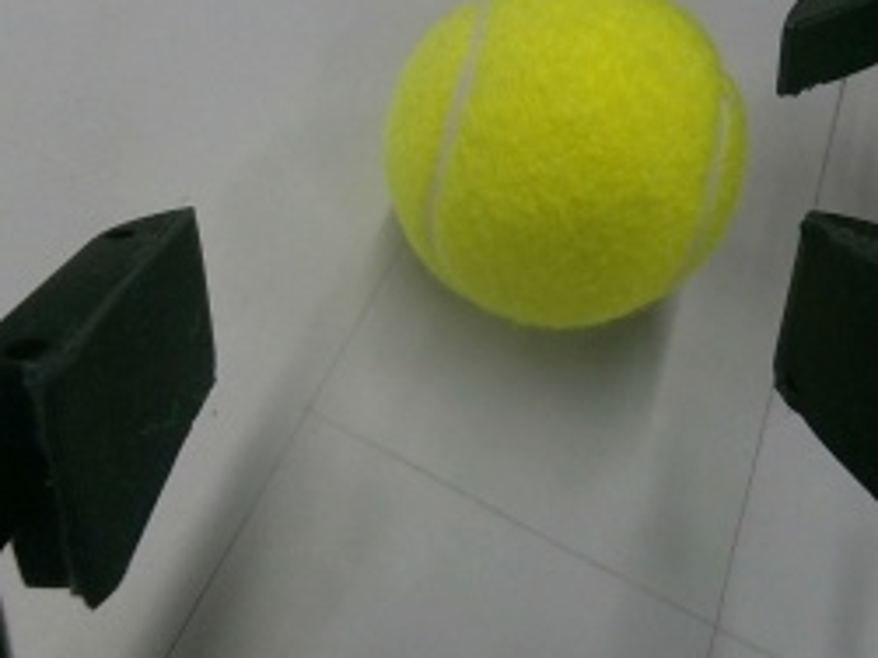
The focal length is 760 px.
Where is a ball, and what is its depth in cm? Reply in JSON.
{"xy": [564, 148], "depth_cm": 11.9}
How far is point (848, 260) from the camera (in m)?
0.08
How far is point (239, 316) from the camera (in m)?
0.15
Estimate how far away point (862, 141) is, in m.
0.23
